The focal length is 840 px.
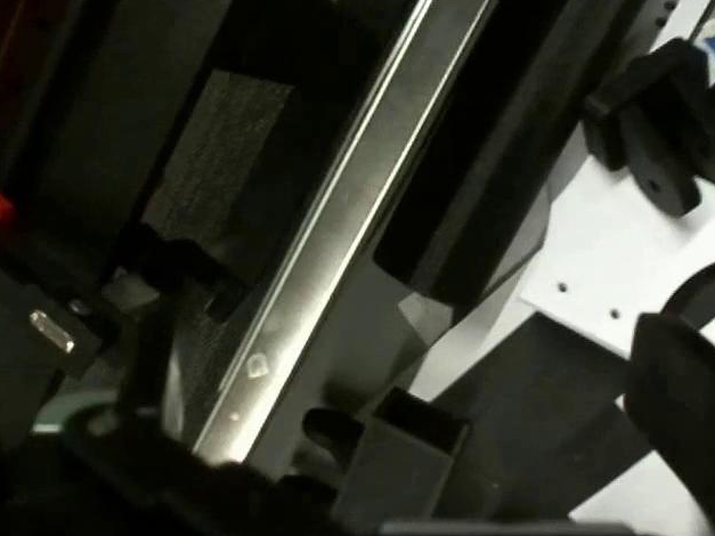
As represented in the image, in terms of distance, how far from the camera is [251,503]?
0.092 meters

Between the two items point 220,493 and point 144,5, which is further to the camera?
point 144,5

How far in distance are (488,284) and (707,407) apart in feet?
0.548

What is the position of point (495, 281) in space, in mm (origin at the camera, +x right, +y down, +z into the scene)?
(48, 4, 310)

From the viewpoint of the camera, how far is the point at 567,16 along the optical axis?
0.259m

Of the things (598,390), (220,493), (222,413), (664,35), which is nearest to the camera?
(220,493)

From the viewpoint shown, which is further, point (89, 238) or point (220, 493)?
point (89, 238)

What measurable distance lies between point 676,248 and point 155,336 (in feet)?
0.672

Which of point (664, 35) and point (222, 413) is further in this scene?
point (664, 35)

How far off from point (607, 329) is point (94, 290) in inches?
6.95

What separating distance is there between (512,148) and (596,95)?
0.030 meters

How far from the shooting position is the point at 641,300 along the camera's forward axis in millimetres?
285

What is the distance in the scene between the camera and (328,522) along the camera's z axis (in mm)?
91

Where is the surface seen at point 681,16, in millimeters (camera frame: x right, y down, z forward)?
(104, -82, 285)

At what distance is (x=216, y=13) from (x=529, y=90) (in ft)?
0.364

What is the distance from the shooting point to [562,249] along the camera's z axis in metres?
0.289

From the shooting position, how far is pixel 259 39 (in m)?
0.579

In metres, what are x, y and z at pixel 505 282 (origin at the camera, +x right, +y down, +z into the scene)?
(0.052, 0.005, 0.310)

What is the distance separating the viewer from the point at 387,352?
1.071 feet

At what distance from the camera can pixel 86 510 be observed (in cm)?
10.9

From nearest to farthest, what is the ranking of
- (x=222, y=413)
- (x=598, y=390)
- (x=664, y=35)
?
(x=222, y=413), (x=664, y=35), (x=598, y=390)

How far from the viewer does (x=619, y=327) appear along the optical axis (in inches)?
11.09

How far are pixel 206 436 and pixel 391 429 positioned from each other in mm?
64
